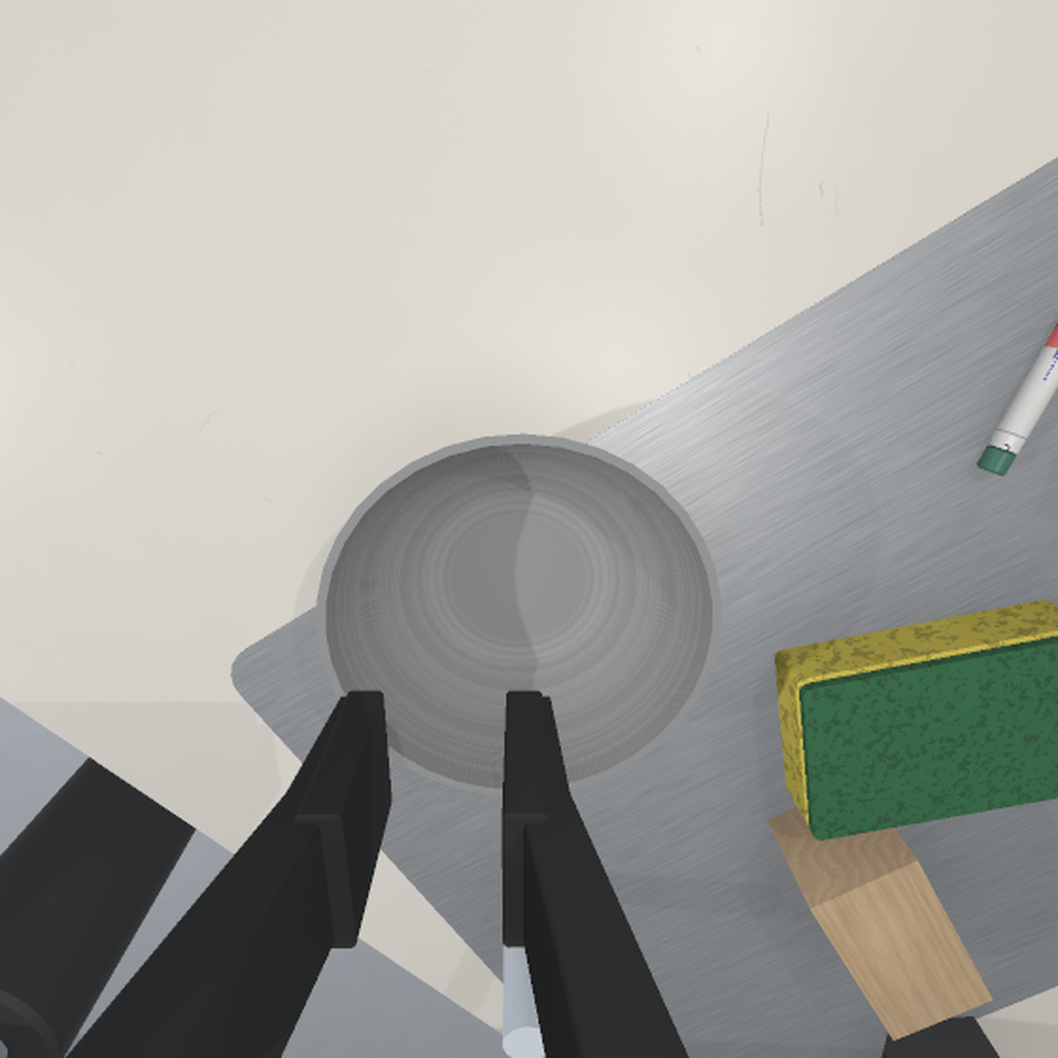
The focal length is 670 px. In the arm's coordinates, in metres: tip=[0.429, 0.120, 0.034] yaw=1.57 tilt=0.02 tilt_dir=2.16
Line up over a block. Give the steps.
Block: pixel (883, 922)
Where the gripper would land: (478, 520)
Offset right in the picture ≈ 0.162 m
Offset up in the picture ≈ -0.157 m
Picture right, in the arm's axes = (cos(yaw), sin(yaw)) = (cos(1.57), sin(1.57)) = (0.001, 1.000)
Picture up, in the arm's axes = (-sin(yaw), cos(yaw)) = (-1.000, 0.001)
Move = offset right · picture right + offset up · picture up = 0.162 · (0.001, 1.000) + (-0.157) · (-1.000, 0.001) = (0.157, 0.162) m
Goal = tip + move = (0.429, 0.120) + (0.157, 0.162) = (0.586, 0.282) m
Length of the move = √(0.157² + 0.162²) = 0.226 m
Lined up already (within 0.02 m)? 0.226 ≥ 0.02, so no
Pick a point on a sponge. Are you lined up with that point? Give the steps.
Sponge: pixel (922, 720)
Where the gripper would land: (478, 520)
Offset right in the picture ≈ 0.169 m
Offset up in the picture ≈ -0.071 m
Picture right, in the arm's axes = (cos(yaw), sin(yaw)) = (cos(1.57), sin(1.57)) = (0.001, 1.000)
Picture up, in the arm's axes = (-sin(yaw), cos(yaw)) = (-1.000, 0.001)
Move = offset right · picture right + offset up · picture up = 0.169 · (0.001, 1.000) + (-0.071) · (-1.000, 0.001) = (0.071, 0.169) m
Goal = tip + move = (0.429, 0.120) + (0.071, 0.169) = (0.500, 0.289) m
Length of the move = √(0.071² + 0.169²) = 0.183 m
Lined up (within 0.02 m)? 0.183 ≥ 0.02, so no
